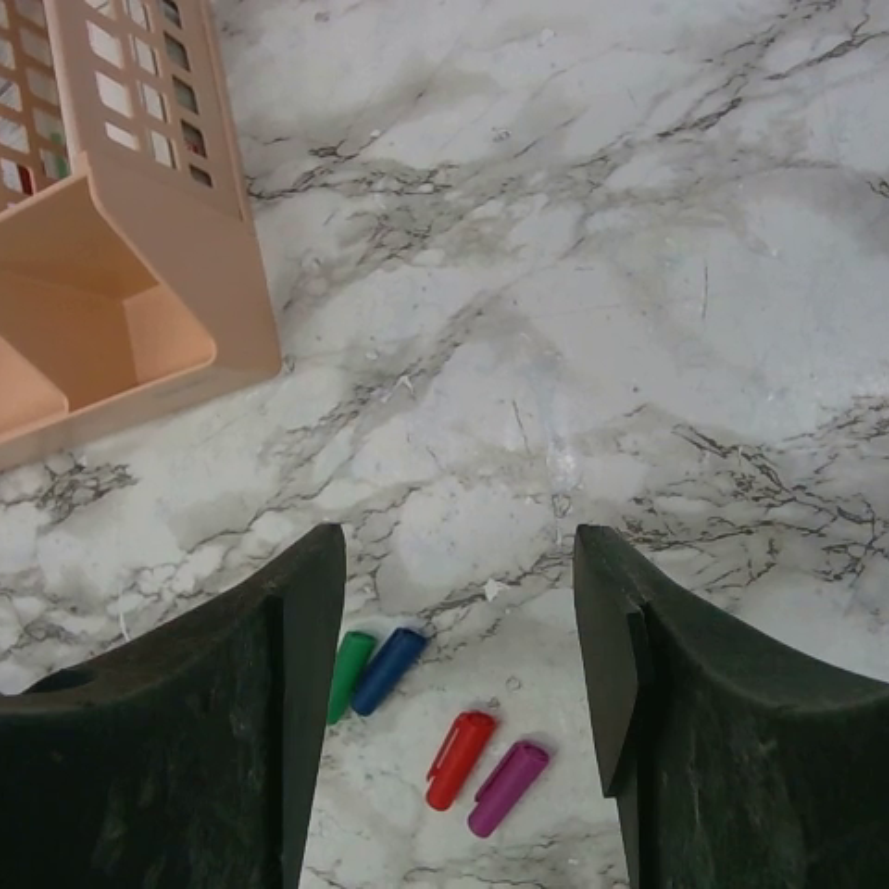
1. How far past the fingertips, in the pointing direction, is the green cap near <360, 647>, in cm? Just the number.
4.6
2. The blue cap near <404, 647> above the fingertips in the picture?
no
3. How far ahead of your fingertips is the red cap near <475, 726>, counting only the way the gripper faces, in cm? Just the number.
1.4
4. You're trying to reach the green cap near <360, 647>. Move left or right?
left
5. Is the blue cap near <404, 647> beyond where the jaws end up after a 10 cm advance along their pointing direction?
no
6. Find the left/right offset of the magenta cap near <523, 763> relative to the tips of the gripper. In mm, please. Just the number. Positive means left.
-18
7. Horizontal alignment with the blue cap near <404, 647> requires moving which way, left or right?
left
